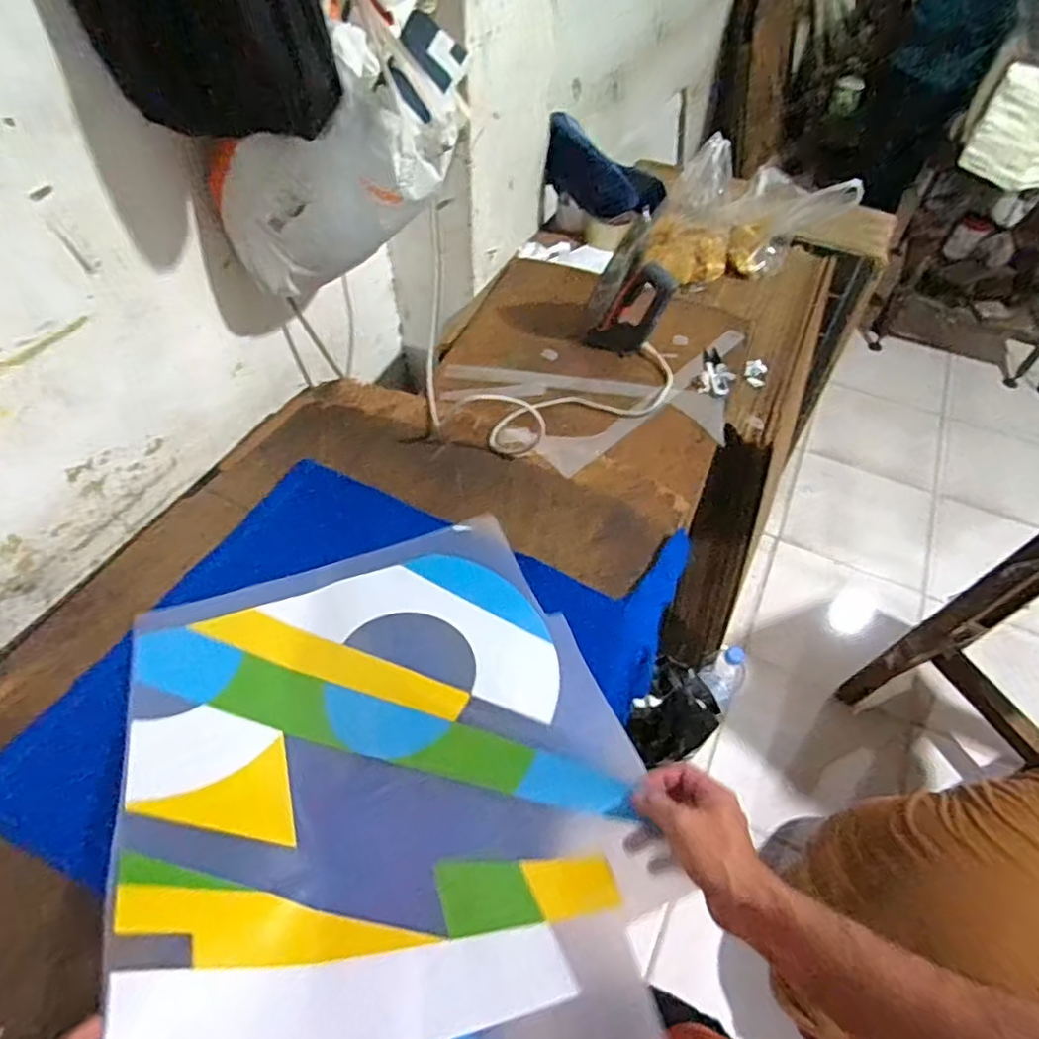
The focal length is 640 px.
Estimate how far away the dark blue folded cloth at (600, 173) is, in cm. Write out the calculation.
Opposite edges: (550, 116), (664, 198)
Actual span ~ 27.1 cm
Span in the image = sqrt((664 - 550)**2 + (198 - 116)**2) = 140 px
Distance = focal length * actual span / span in the image = 640 * 27.1 / 140 = 123.9 cm
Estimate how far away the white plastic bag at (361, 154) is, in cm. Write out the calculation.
Opposite edges: (453, 39), (241, 264)
Actual span ~ 35.2 cm
Span in the image = sqrt((453 - 241)**2 + (264 - 39)**2) = 309 px
Distance = focal length * actual span / span in the image = 640 * 35.2 / 309 = 72.9 cm
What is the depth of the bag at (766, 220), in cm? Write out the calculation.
Opposite edges: (691, 158), (851, 210)
Actual span ~ 30.8 cm
Span in the image = sqrt((851 - 691)**2 + (210 - 158)**2) = 168 px
Distance = focal length * actual span / span in the image = 640 * 30.8 / 168 = 117.3 cm
